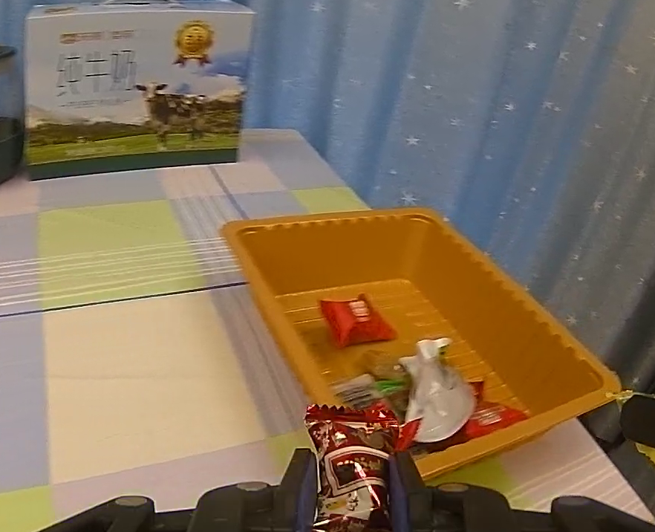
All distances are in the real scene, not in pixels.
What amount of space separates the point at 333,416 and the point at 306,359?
17.1 centimetres

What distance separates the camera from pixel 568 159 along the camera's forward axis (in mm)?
1041

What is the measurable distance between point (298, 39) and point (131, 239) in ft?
1.567

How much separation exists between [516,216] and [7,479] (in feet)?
3.449

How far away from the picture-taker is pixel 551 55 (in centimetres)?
91.3

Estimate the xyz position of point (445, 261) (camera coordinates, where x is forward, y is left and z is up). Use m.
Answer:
(0.502, -0.108, 0.005)

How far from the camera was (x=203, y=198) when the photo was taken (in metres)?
0.619

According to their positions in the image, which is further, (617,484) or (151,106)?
(151,106)

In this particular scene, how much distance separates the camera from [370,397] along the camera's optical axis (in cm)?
36.4

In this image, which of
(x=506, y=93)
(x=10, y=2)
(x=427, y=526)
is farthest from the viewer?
(x=506, y=93)

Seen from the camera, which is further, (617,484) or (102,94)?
(102,94)

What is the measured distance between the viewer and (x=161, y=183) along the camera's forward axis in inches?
25.04

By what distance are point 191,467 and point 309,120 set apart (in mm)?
693

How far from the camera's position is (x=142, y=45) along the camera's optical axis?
583 mm

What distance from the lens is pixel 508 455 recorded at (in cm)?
36.4

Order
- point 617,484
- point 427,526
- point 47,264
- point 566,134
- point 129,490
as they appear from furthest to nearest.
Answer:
1. point 566,134
2. point 47,264
3. point 617,484
4. point 129,490
5. point 427,526

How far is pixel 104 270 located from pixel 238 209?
0.585 ft

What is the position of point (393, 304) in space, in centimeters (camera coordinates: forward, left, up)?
(50.4, -6.0, -3.4)

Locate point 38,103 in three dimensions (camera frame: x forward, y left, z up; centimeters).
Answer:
(56.2, 33.2, 19.4)

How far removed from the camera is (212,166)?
693 millimetres

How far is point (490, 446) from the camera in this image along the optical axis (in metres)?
0.289

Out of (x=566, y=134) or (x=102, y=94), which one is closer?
(x=102, y=94)

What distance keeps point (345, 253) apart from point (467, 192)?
59.0 centimetres
